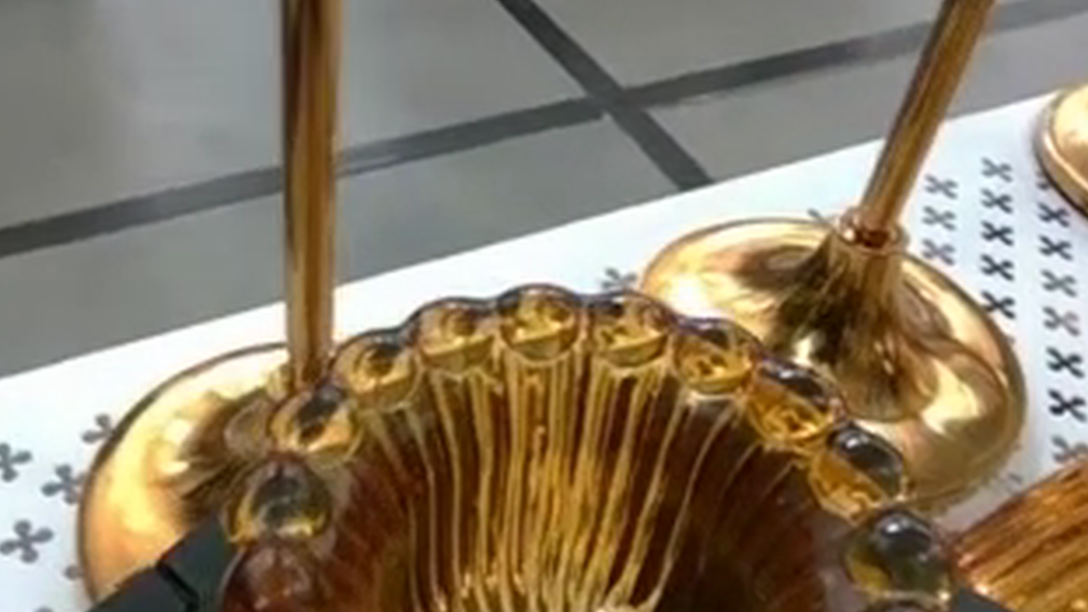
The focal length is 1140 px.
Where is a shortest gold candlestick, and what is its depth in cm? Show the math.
Location: (813, 281)
Edge pixels: (729, 224), (1009, 451)
Size in the image = √((1009 − 729)² + (451 − 224)²) = 360 px
True size ≈ 5.9 cm
Depth = focal length × true size / size in the image = 1140 × 5.9 / 360 = 18.7 cm
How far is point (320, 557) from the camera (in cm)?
7.5
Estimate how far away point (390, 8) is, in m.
2.259
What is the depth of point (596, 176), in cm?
187.0
